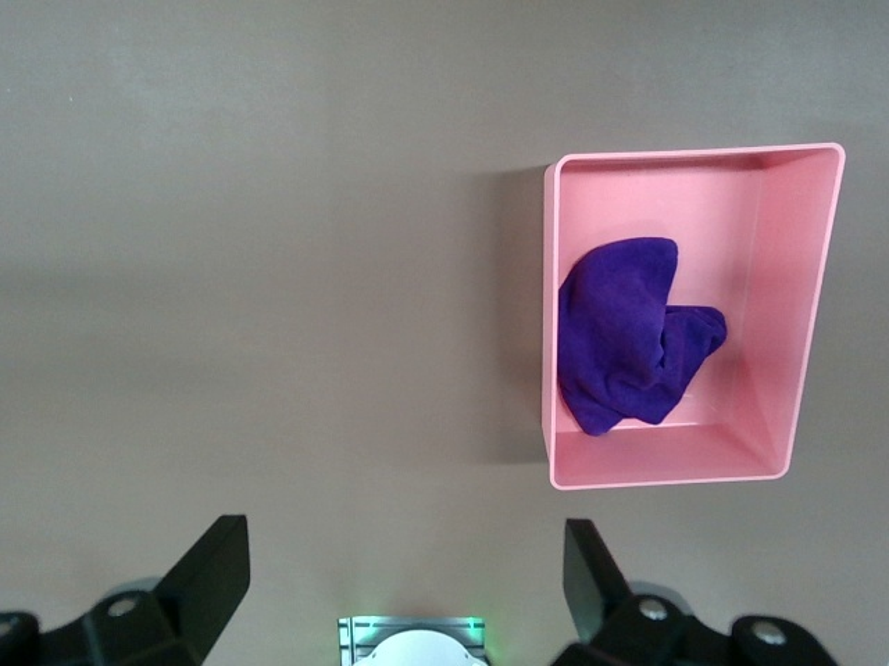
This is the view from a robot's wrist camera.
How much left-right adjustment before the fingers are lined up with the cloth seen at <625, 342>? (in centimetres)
right 19.6 cm
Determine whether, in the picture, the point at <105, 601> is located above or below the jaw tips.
below
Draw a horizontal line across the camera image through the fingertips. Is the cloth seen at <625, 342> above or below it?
above
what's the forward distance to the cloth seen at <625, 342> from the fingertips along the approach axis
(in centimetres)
38.5 cm
